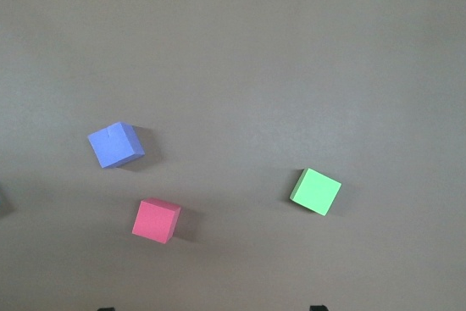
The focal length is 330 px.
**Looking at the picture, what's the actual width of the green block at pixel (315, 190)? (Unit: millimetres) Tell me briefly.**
I'd put it at 66 mm.

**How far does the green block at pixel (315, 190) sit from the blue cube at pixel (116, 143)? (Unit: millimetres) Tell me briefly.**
340 mm or so.

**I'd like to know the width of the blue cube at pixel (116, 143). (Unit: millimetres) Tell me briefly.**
About 73 mm across.

